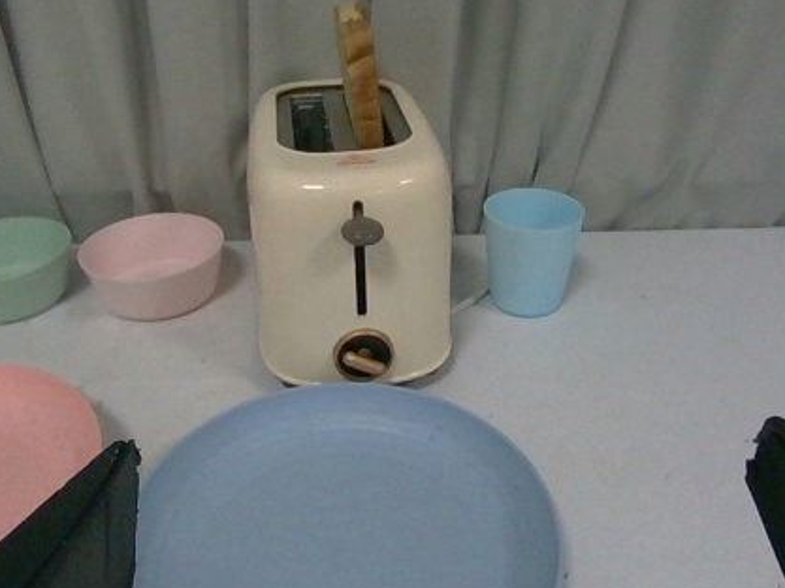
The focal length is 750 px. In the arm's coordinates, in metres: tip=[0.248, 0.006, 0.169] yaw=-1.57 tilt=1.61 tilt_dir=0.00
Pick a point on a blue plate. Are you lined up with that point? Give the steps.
Blue plate: at (349, 545)
Going straight down, the gripper lands: below the picture
Offset right in the picture ≈ -0.017 m
Offset up in the picture ≈ 0.214 m
Picture right, in the arm's axes = (cos(yaw), sin(yaw)) = (cos(-1.57), sin(-1.57)) = (0.001, -1.000)
Picture up, in the arm's axes = (-sin(yaw), cos(yaw)) = (1.000, 0.001)
Move = offset right × picture right + offset up × picture up = -0.017 × (0.001, -1.000) + 0.214 × (1.000, 0.001) = (0.214, 0.017) m
Goal = tip + move = (0.248, 0.006) + (0.214, 0.017) = (0.462, 0.023) m
Distance to move = √(0.214² + 0.017²) = 0.215 m
Lined up (within 0.02 m)? 0.215 ≥ 0.02, so no
